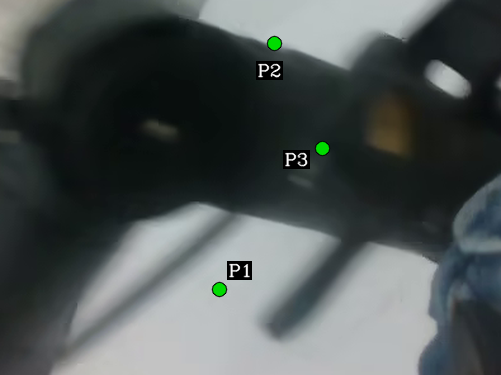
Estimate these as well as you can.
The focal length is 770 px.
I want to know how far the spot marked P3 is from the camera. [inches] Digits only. 8.7
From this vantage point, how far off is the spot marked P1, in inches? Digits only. 26.0
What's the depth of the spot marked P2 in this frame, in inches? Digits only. 28.9
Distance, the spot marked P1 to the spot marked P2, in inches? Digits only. 9.5
